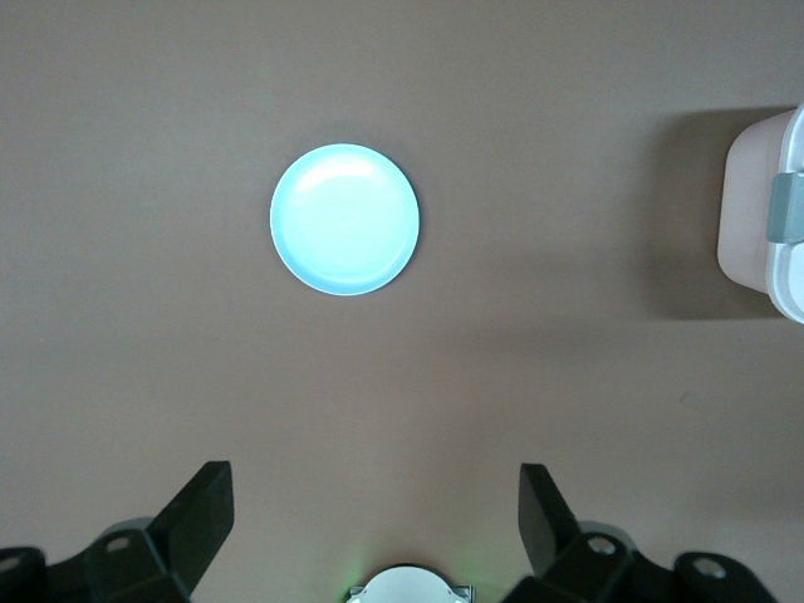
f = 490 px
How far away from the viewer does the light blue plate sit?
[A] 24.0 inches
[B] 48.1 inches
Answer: [A]
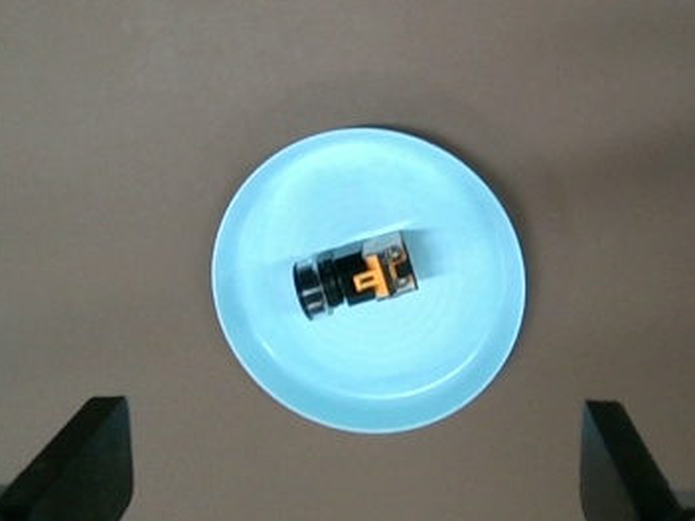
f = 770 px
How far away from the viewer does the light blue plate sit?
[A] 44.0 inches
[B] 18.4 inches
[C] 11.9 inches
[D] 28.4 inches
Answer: [B]
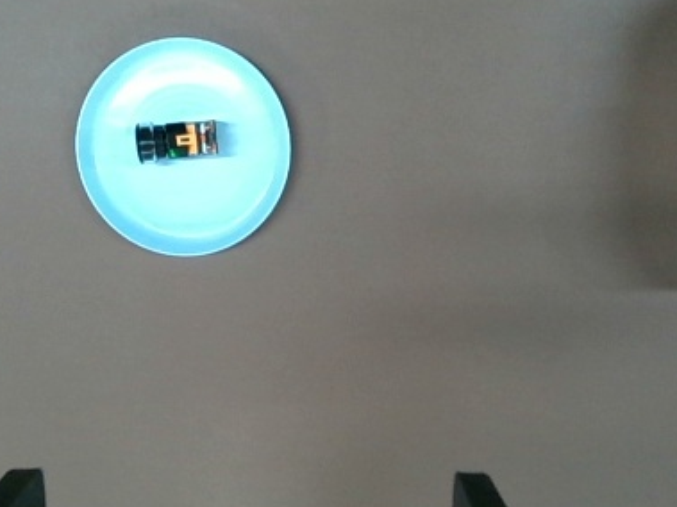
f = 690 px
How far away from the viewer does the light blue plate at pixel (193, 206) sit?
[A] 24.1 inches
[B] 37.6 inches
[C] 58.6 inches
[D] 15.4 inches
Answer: [A]
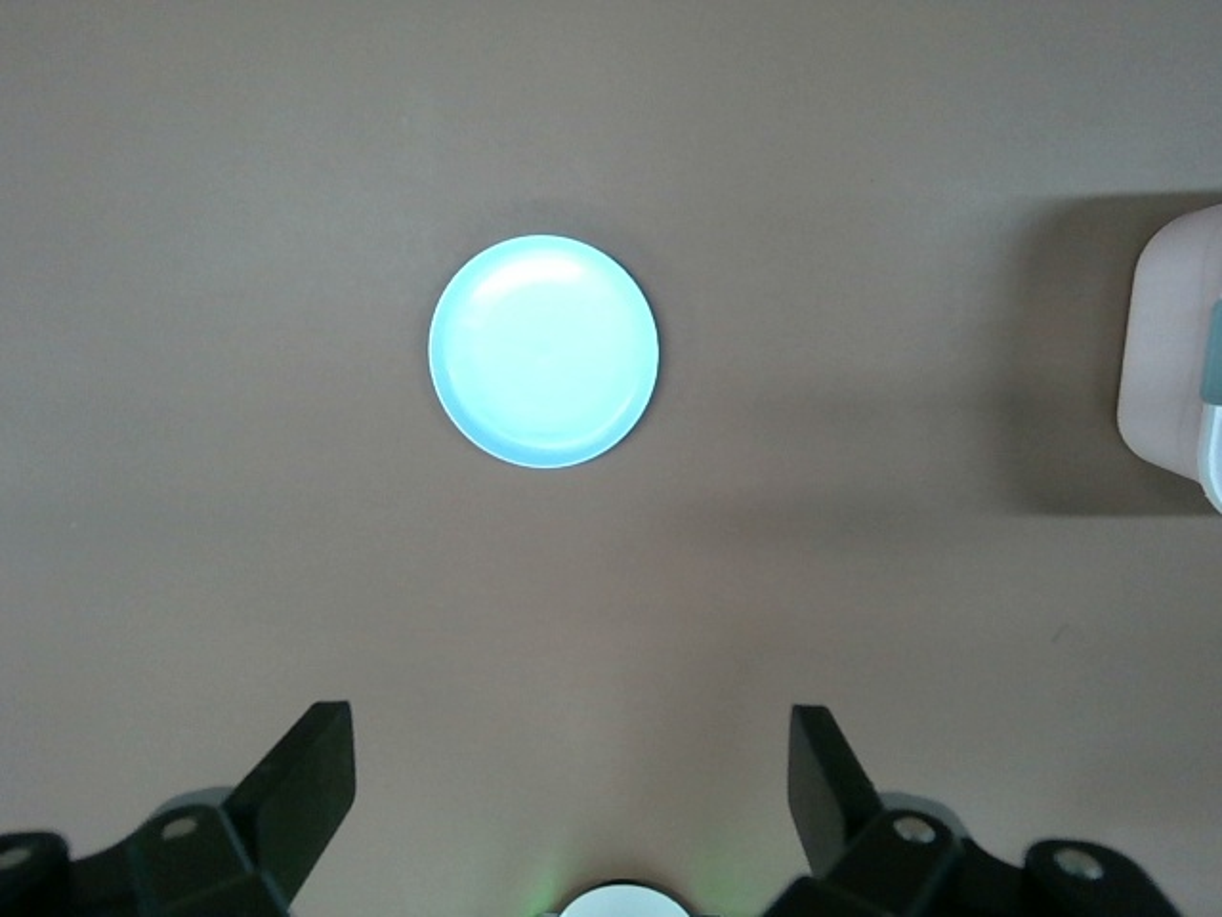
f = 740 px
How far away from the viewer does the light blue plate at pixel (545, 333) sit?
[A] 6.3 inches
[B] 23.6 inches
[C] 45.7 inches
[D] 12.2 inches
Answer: [B]
